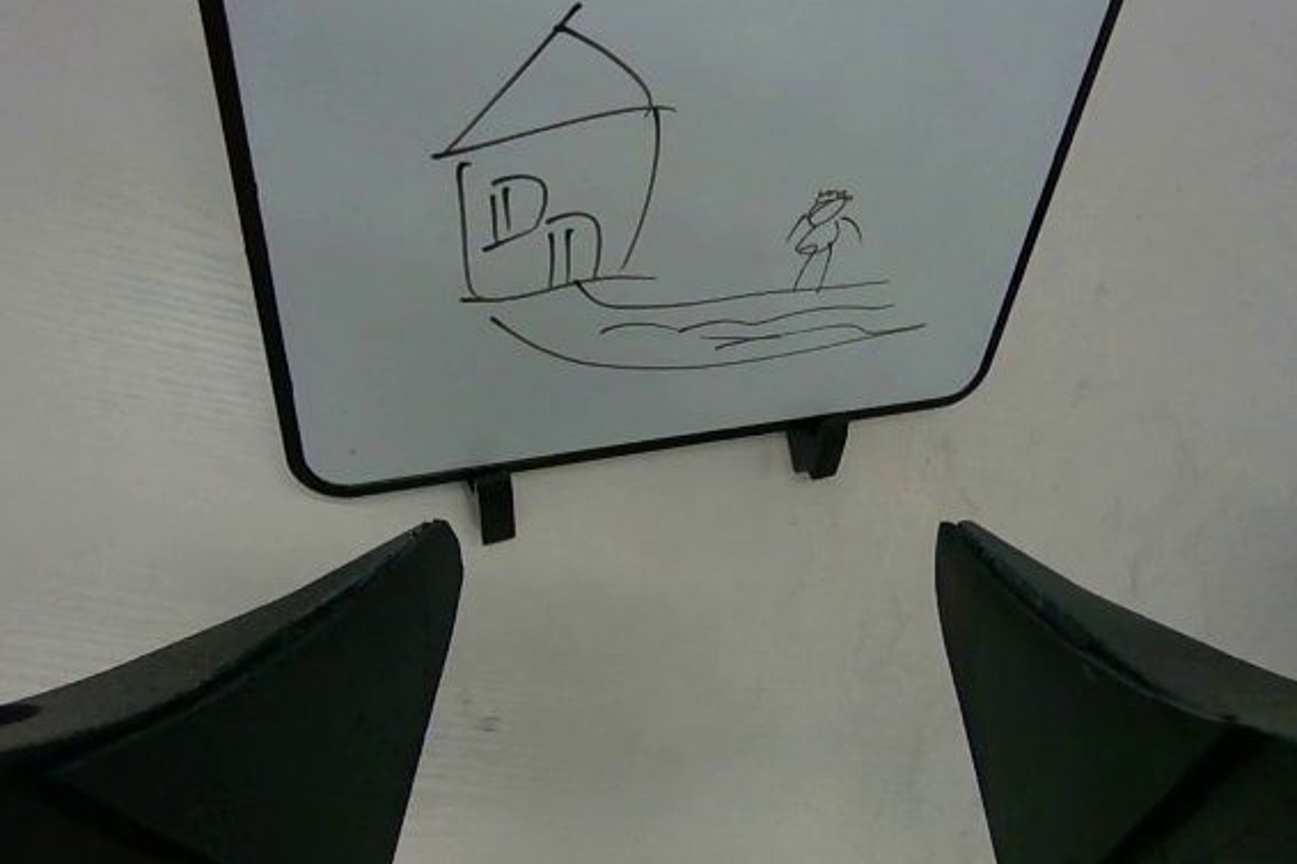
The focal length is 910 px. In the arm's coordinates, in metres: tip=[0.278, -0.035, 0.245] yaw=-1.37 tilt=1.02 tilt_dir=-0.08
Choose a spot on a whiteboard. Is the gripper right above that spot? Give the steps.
Whiteboard: at (665, 156)
Going straight down, the gripper lands at: (494, 522)
Offset right in the picture ~ 0.040 m
Offset up in the picture ~ 0.120 m
Picture right, in the arm's axes = (cos(yaw), sin(yaw)) = (cos(-1.37), sin(-1.37)) = (0.199, -0.980)
Picture up, in the arm's axes = (-sin(yaw), cos(yaw)) = (0.980, 0.199)
Move = offset right * picture right + offset up * picture up = 0.040 * (0.199, -0.980) + 0.120 * (0.980, 0.199) = (0.126, -0.015) m
Target = tip + move = (0.278, -0.035) + (0.126, -0.015) = (0.404, -0.050) m
Distance to move = sqrt(0.126**2 + (-0.015)**2) = 0.127 m
Lined up (within 0.02 m)? 0.127 >= 0.02, so no
